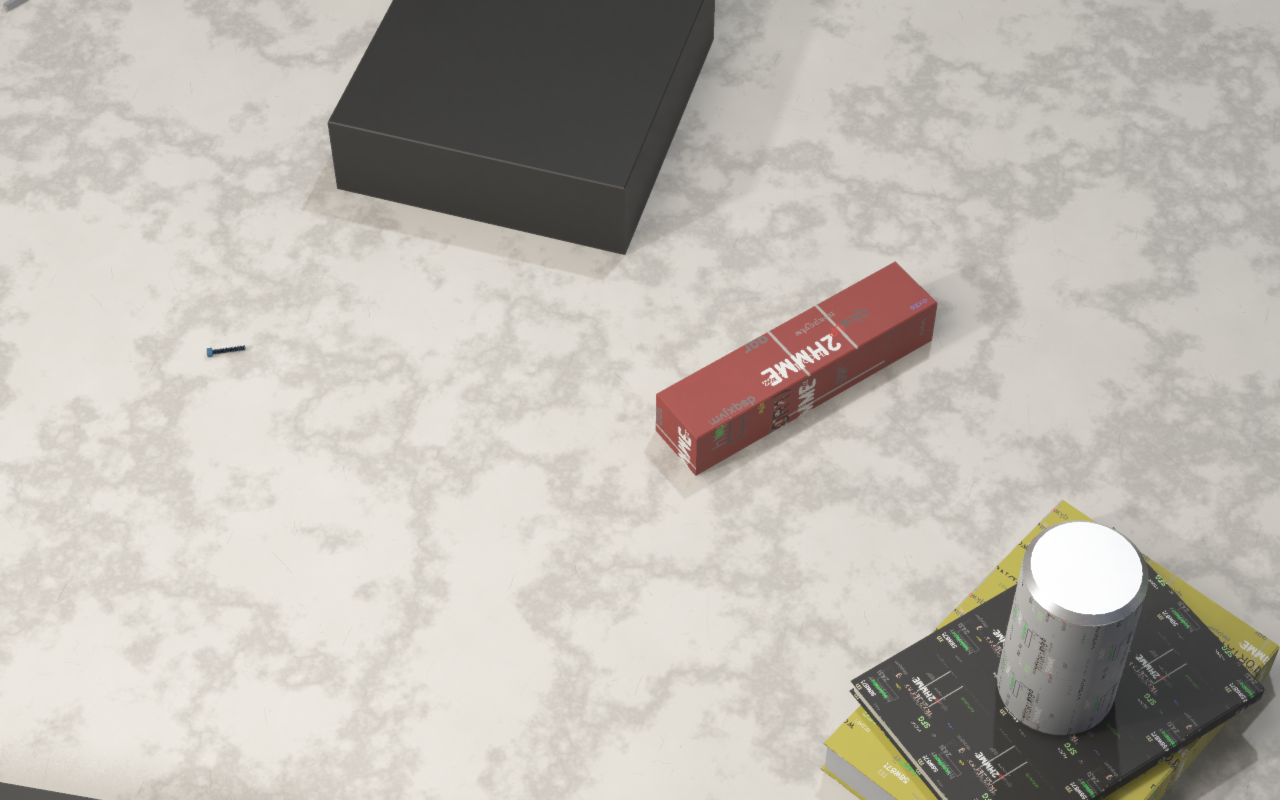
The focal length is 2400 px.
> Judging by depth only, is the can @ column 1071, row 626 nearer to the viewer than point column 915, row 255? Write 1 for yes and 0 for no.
1
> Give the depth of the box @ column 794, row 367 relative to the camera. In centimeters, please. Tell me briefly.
150 centimetres from the camera.
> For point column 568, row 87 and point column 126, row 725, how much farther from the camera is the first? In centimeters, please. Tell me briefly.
22 centimetres behind.
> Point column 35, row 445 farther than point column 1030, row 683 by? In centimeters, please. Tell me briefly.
21 centimetres, approximately.
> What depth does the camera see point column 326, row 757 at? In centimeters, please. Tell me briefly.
Roughly 138 centimetres.
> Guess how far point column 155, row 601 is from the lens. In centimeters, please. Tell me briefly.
Close to 144 centimetres.
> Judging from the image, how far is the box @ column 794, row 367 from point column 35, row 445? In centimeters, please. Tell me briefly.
Close to 48 centimetres.
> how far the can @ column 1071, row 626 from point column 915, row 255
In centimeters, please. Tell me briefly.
Roughly 42 centimetres.
